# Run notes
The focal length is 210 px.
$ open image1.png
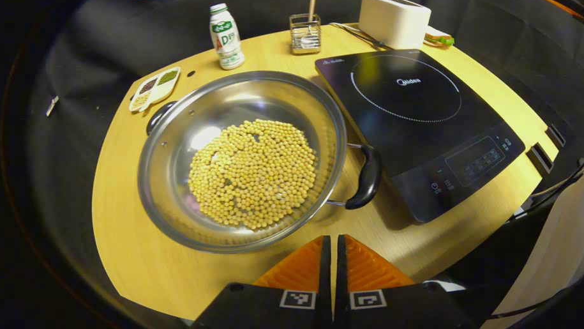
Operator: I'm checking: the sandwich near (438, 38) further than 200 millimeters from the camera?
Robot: yes
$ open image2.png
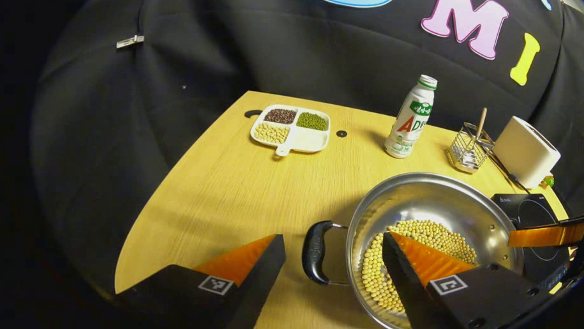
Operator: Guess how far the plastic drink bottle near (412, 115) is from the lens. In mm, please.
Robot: Looks like 341 millimeters.
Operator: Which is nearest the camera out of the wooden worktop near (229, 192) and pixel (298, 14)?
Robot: The wooden worktop near (229, 192) is closer to the camera.
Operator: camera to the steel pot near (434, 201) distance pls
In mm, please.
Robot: 268 millimeters from the camera.
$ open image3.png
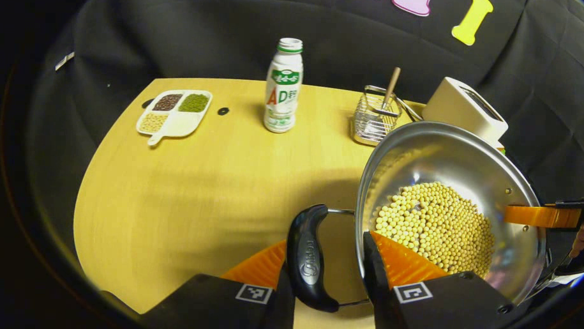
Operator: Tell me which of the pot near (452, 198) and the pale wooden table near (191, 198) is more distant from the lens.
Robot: Farther: the pale wooden table
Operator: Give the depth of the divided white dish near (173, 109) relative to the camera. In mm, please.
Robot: The camera is 404 millimeters from the divided white dish near (173, 109).
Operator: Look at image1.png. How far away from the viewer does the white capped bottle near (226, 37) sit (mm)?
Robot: The white capped bottle near (226, 37) sits about 383 millimeters away.
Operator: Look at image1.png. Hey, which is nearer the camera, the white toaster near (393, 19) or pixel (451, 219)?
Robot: Pixel (451, 219) is nearer.
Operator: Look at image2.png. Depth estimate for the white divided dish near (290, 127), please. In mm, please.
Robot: I'd estimate 436 millimeters.
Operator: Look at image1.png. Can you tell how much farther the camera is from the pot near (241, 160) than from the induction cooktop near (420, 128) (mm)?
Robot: It's 65 millimeters deeper.
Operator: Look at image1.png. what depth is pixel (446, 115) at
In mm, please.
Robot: 228 millimeters or so.
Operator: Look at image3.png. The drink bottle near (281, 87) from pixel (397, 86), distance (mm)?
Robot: Estimated: 567 millimeters.
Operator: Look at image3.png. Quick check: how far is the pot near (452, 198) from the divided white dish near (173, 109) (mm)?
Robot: 558 millimeters or so.
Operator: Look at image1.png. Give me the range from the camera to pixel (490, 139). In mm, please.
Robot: Approximately 193 millimeters.
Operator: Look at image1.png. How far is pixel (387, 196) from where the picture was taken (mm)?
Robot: Roughly 243 millimeters.
